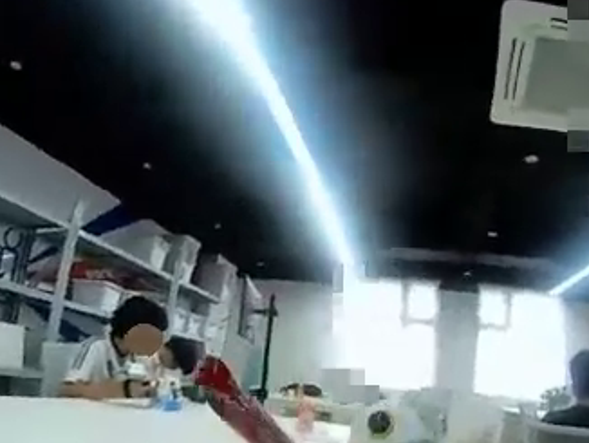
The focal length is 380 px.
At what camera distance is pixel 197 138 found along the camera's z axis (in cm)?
299.7

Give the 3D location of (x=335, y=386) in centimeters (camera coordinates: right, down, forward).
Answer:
(42.4, 158.2, 347.1)

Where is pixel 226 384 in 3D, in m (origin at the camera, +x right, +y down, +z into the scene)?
(-0.030, 0.071, 0.156)

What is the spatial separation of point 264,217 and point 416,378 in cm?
309.0

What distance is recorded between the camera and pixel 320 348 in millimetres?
5592

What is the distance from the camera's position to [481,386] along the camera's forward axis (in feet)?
14.629

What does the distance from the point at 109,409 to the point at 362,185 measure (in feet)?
9.374

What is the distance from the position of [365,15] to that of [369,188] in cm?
194.9

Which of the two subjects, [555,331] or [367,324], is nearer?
[555,331]

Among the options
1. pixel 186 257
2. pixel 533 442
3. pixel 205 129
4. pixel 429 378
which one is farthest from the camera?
pixel 429 378

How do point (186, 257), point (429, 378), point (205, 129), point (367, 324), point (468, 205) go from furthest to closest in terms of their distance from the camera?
point (367, 324) > point (429, 378) > point (186, 257) > point (468, 205) > point (205, 129)

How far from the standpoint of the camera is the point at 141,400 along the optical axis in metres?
1.526

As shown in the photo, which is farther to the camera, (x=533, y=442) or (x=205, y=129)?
(x=205, y=129)

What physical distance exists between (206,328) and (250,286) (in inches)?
100.57

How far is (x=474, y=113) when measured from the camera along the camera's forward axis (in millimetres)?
2348

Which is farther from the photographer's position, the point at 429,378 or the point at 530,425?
the point at 429,378

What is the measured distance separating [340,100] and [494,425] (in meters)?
4.473

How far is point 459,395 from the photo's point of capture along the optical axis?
4.525 meters

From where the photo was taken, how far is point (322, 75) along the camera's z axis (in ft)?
7.515

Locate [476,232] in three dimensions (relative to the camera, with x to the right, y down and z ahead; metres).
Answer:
(2.070, 0.027, 4.017)

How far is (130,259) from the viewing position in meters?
3.238

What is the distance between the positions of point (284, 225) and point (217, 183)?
3.701ft

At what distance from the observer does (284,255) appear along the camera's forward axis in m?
5.545
